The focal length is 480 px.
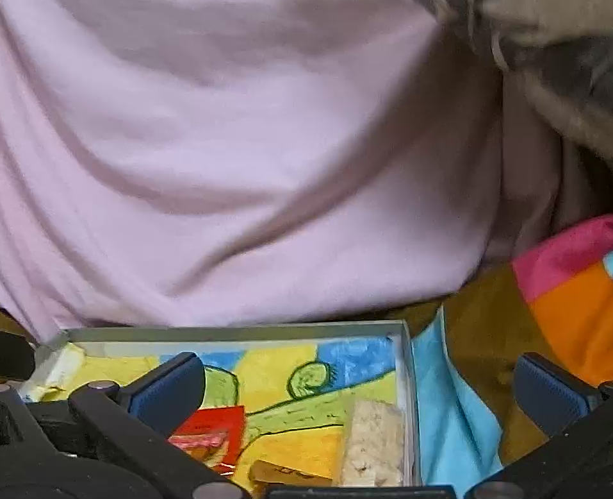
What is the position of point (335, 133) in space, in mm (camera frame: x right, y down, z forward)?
(27, -113, 455)

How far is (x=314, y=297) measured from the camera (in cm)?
44.4

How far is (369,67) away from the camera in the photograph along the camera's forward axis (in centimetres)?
46.5

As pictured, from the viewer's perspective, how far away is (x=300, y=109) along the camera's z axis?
0.468m

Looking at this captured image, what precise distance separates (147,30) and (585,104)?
1.404 feet

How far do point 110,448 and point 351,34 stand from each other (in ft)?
1.587

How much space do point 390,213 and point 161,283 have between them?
0.236 metres

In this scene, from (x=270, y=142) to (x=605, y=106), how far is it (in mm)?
305

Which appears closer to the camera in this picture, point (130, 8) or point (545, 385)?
point (545, 385)

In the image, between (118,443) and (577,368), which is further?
(577,368)

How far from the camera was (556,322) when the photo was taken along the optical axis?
0.275 meters

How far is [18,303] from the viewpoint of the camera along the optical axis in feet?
1.439

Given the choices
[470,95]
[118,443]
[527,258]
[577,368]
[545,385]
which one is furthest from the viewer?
[470,95]

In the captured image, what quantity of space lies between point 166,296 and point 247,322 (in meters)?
0.085

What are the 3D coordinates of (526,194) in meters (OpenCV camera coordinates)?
(0.224, -0.057, 0.451)

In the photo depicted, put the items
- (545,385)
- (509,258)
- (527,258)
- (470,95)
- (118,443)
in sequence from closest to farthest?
(118,443) < (545,385) < (527,258) < (509,258) < (470,95)

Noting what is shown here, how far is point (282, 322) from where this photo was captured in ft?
1.451

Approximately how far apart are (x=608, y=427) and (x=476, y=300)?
0.925ft

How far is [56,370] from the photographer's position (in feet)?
1.395

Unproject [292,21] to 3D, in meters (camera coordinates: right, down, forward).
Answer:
(-0.019, -0.237, 0.461)

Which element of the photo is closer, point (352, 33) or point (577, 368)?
point (577, 368)

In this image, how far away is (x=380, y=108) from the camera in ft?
1.482

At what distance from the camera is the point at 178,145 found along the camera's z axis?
0.464 metres
